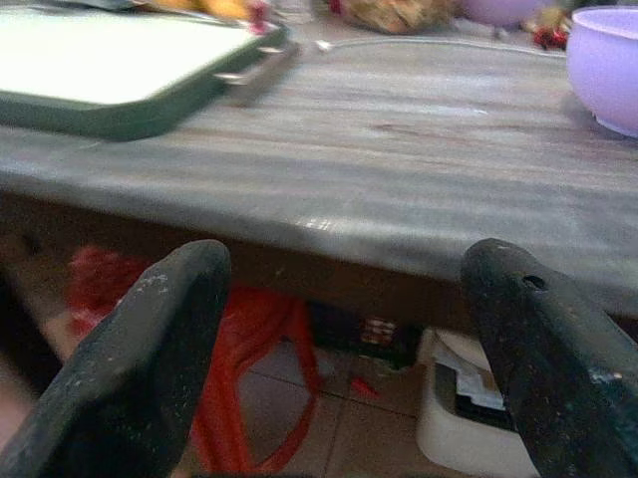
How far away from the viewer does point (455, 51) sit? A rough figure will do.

42 centimetres

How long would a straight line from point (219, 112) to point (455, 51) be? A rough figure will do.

29 centimetres

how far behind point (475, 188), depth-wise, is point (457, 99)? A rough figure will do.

10 centimetres

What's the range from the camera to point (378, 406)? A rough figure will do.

85 centimetres

